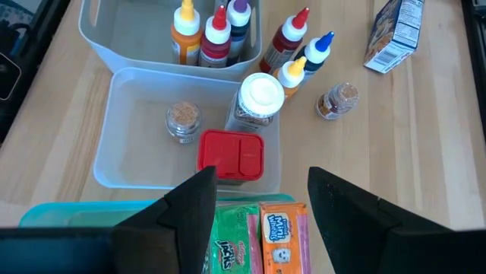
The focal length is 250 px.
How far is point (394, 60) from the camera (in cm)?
38.8
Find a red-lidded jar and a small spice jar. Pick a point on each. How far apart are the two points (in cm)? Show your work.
Red-lidded jar: pixel (231, 149), depth ≈ 24.5 cm
Small spice jar: pixel (183, 119), depth ≈ 26.6 cm
Gap across the image ≈ 6.2 cm
Depth gap = 26.6 - 24.5 = 2.1 cm
Straight-line distance = √(gap across the image² + depth gap²) = √(6.2² + 2.1²) = 6.5 cm
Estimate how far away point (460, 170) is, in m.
0.411
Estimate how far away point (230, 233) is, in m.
0.183
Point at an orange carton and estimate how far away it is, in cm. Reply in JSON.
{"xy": [284, 216], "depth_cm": 19.5}
